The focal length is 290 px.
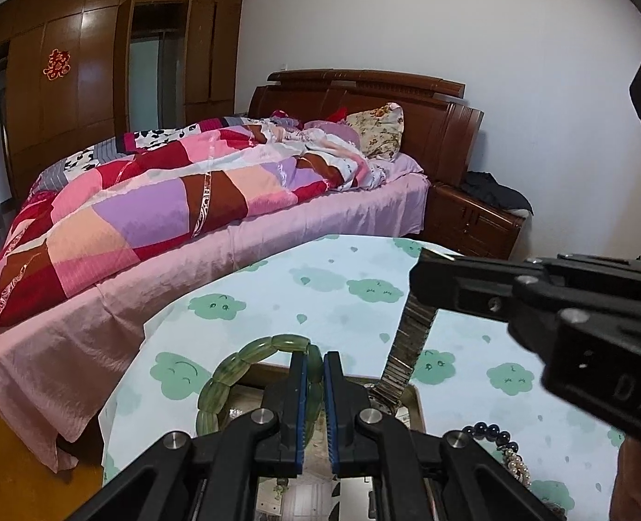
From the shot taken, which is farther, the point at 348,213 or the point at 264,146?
the point at 264,146

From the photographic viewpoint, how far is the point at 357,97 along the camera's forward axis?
1.688 meters

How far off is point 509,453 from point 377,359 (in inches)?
6.46

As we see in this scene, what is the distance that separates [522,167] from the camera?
4.220ft

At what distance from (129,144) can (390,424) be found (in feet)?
6.339

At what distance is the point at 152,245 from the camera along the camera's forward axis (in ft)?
1.993

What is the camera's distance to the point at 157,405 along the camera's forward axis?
0.182m

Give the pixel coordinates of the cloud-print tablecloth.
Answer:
(332, 291)

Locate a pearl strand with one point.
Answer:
[518,467]

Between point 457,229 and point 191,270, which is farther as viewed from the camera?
point 457,229

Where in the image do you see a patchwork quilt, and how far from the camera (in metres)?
(171,208), 0.650 metres

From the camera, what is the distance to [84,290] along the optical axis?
0.479 meters

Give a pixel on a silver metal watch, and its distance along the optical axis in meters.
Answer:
(411, 347), 0.119 meters

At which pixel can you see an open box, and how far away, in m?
[416, 400], 0.182 m

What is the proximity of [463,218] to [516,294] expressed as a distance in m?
1.442

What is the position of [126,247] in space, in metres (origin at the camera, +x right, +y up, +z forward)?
(-0.454, 0.042, 0.558)

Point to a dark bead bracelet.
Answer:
(490, 433)

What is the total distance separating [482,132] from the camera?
1380mm

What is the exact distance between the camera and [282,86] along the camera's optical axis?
2.182 m

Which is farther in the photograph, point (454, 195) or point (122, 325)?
point (454, 195)

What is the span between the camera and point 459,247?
4.531 ft

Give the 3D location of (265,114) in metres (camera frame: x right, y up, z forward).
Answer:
(-0.477, 1.318, 2.280)

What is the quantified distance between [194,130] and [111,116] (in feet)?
4.414
